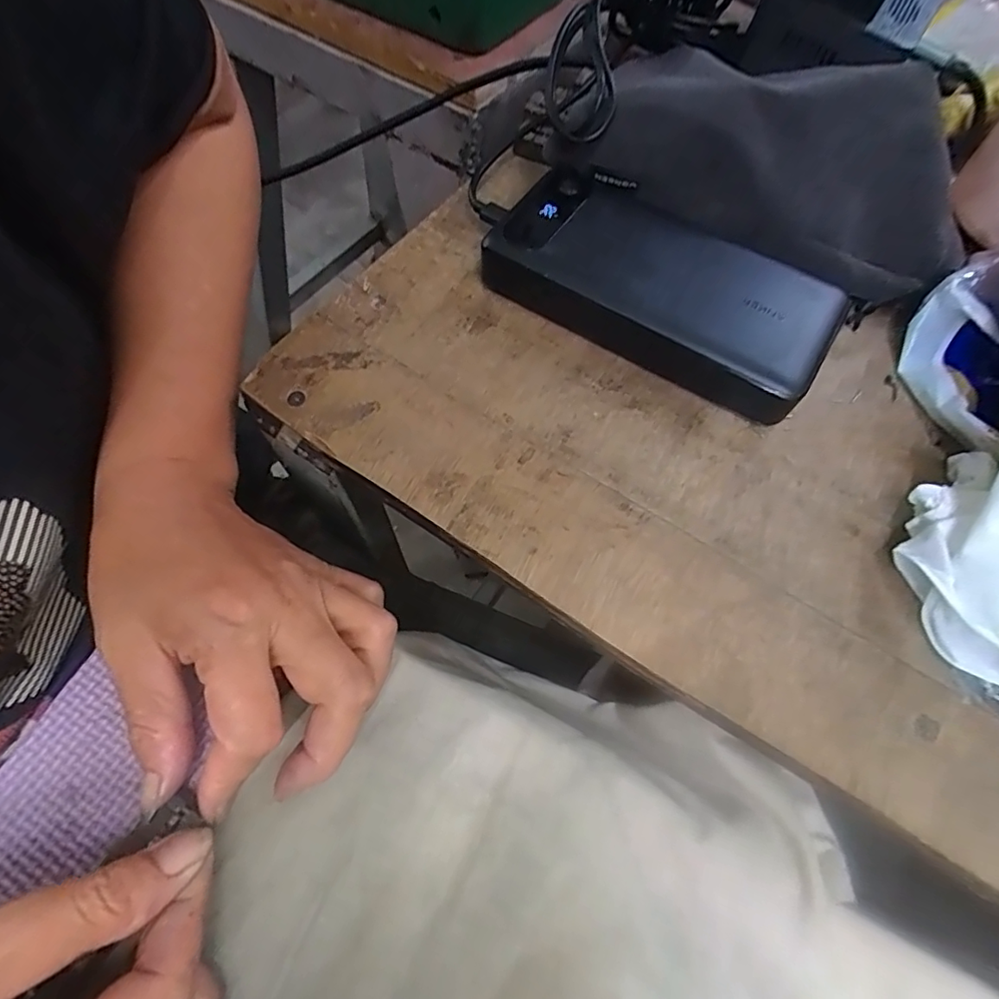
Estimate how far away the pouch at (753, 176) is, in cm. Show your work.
Edge pixels: (613, 80), (959, 233)
Actual size ~ 17.4 cm
Apparent size = sqrt((959 - 613)**2 + (233 - 80)**2) = 378 px
Focal length ~ 540 px
Distance = focal length * actual size / apparent size = 540 * 17.4 / 378 = 24.9 cm
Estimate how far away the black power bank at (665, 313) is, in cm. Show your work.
Edge pixels: (493, 225), (815, 376)
Actual size ~ 16.5 cm
Apparent size = sqrt((815 - 493)**2 + (376 - 225)**2) = 356 px
Distance = focal length * actual size / apparent size = 540 * 16.5 / 356 = 25.0 cm
